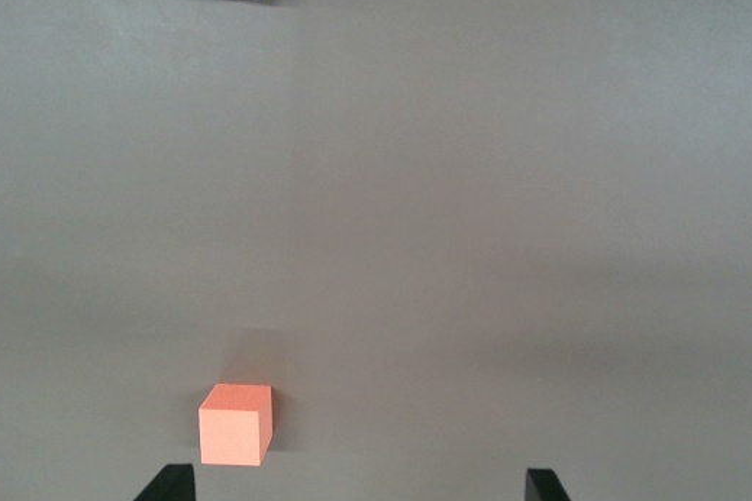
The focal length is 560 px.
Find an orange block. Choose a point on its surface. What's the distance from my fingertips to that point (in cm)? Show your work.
Where the fingertips would meet: pixel (365, 478), depth ≈ 16.4 cm
Orange block: pixel (235, 413), depth ≈ 55.6 cm
Ahead = object depth − fingertip depth = 55.6 − 16.4 = 39.2 cm
Right of the fingertips ≈ -15.5 cm
Down from the fingertips ≈ 7.9 cm
Total distance = √(ahead² + right² + down²) = √(39.2² + (-15.5)² + 7.9²) = 42.9 cm
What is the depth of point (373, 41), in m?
0.520
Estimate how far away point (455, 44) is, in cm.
52.1
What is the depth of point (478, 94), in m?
0.533
